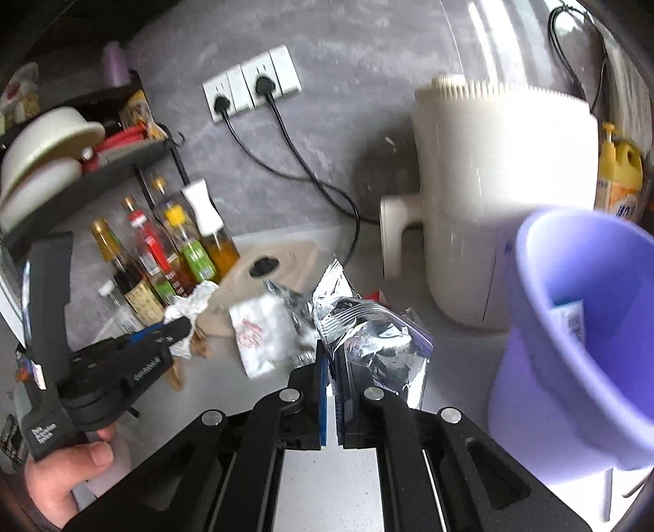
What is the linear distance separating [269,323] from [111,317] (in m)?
0.41

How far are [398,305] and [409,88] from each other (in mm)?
327

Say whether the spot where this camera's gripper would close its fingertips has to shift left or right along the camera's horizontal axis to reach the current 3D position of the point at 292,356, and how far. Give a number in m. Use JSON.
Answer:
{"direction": "left", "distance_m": 0.043}

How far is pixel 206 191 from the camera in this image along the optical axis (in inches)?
16.20

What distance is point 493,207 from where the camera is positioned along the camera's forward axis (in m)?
0.16

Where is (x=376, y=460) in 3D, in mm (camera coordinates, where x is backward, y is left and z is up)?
(-178, -44, -159)

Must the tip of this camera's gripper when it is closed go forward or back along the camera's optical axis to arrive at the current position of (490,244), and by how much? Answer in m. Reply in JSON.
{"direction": "forward", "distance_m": 0.054}

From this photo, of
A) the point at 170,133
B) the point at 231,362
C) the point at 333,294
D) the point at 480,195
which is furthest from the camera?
the point at 170,133

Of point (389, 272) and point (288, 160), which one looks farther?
point (288, 160)

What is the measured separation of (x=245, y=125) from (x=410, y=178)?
301 mm

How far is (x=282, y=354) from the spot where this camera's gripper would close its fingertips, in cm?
18.3

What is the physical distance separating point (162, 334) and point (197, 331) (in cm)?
18.5

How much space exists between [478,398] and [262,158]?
18.80 inches

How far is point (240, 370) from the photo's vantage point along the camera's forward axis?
0.988 ft

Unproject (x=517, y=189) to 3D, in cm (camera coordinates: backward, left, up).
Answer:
(-14.4, -14.7, 7.0)

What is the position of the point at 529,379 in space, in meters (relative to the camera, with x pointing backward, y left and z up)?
(-0.090, -0.103, -0.051)

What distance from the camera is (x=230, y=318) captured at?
1.145 ft

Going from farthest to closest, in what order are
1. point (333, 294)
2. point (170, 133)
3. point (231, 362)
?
point (170, 133), point (231, 362), point (333, 294)

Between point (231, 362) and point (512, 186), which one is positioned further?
point (231, 362)

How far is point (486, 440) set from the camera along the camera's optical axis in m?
0.05

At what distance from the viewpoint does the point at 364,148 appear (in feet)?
1.19

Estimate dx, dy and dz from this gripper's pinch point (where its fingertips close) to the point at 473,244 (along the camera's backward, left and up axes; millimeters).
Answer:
(-65, -129, 68)

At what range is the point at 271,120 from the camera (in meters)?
0.36

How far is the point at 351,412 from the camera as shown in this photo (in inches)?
2.91

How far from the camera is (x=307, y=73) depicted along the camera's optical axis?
0.30m

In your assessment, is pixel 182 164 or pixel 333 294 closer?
pixel 333 294

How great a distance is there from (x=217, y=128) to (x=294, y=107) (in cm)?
15.8
